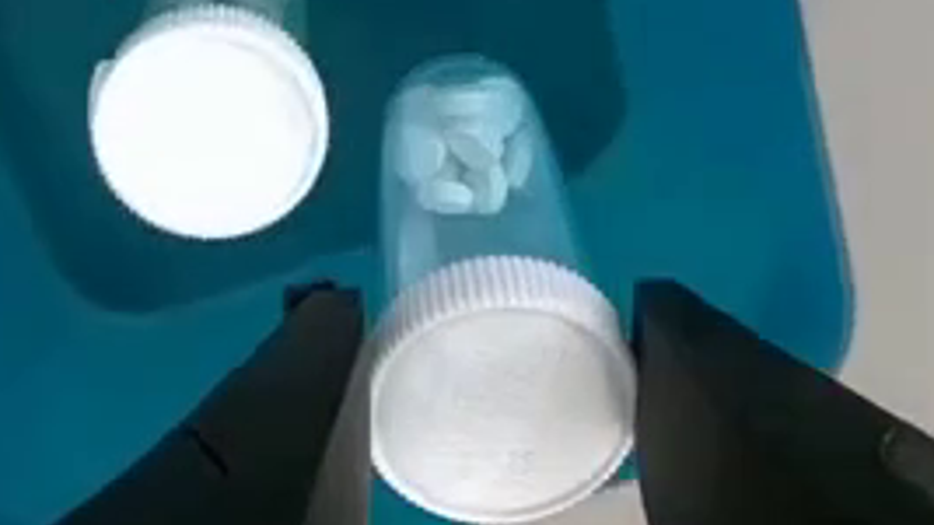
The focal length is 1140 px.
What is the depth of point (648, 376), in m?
0.095
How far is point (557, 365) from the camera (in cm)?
9.5
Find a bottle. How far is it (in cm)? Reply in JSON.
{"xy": [487, 341], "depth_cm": 9.4}
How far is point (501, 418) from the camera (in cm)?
9.6
